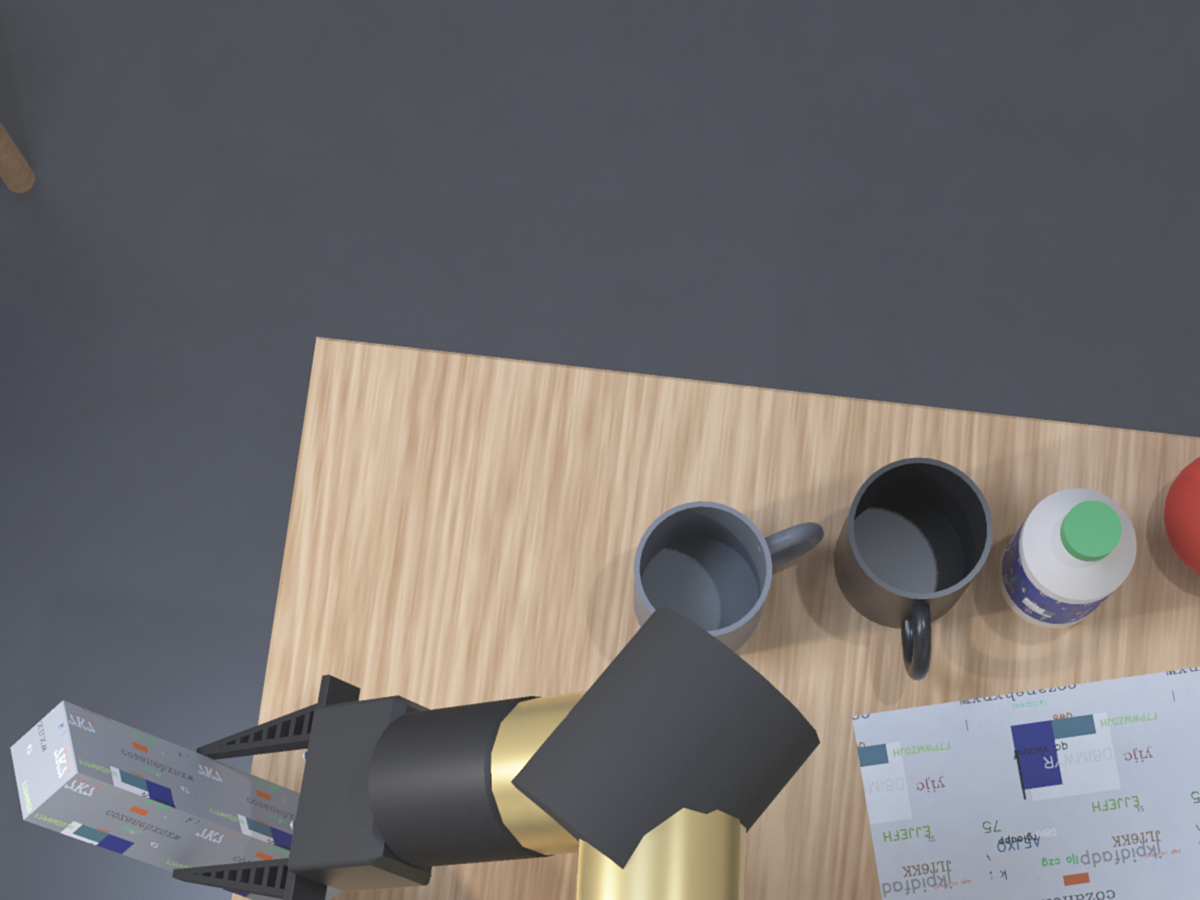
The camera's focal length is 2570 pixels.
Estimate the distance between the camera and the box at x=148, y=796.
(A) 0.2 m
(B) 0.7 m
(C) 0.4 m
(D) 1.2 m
(D) 1.2 m
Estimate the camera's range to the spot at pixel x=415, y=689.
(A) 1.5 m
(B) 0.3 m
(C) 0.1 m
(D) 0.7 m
(A) 1.5 m
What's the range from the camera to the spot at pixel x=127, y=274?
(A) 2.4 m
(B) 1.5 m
(A) 2.4 m
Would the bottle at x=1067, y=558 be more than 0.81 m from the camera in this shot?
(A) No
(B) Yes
(B) Yes
